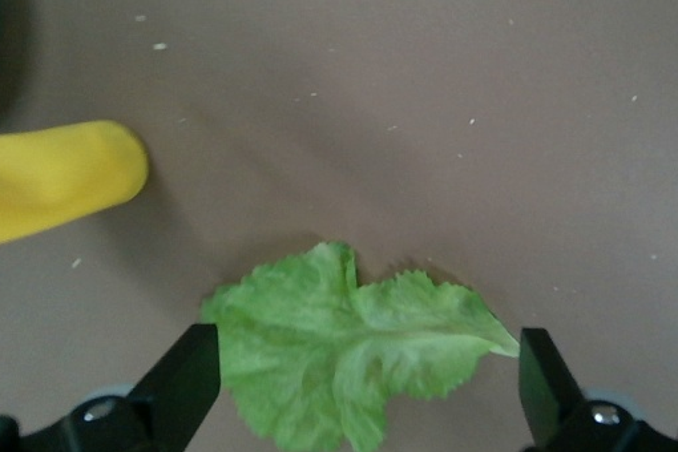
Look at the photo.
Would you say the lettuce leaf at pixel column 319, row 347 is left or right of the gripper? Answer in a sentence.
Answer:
For alignment with the lettuce leaf at pixel column 319, row 347, the direction of travel is left.
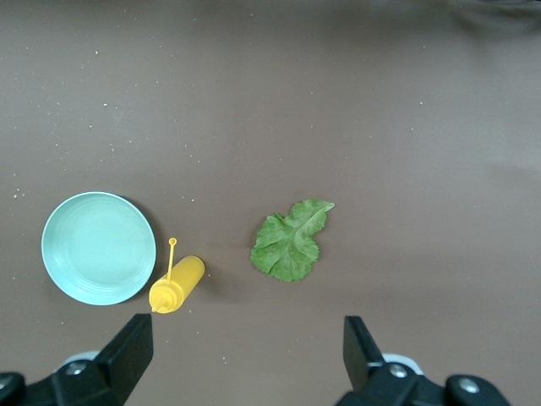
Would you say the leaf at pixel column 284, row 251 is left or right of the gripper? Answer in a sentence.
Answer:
For alignment with the leaf at pixel column 284, row 251, the direction of travel is right.
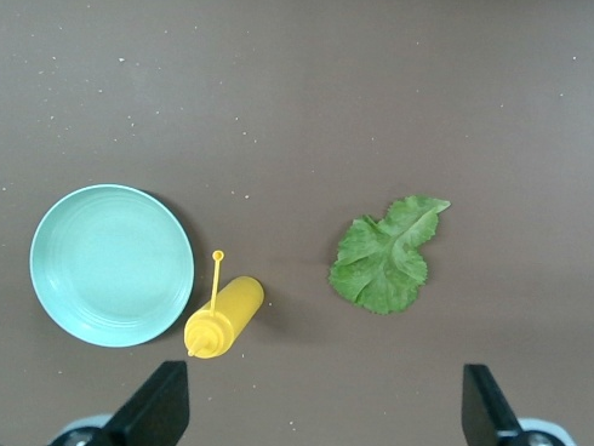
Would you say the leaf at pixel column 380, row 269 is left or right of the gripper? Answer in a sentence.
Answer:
For alignment with the leaf at pixel column 380, row 269, the direction of travel is right.
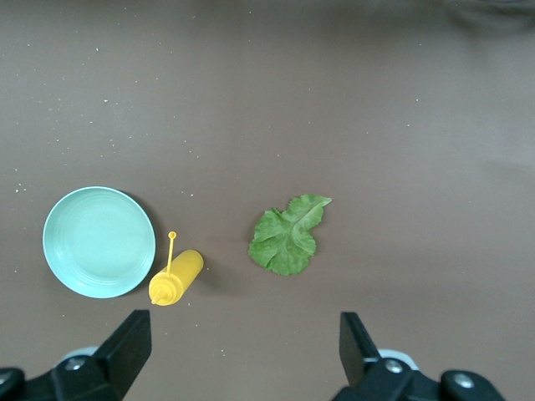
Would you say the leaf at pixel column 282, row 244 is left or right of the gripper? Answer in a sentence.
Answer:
For alignment with the leaf at pixel column 282, row 244, the direction of travel is right.
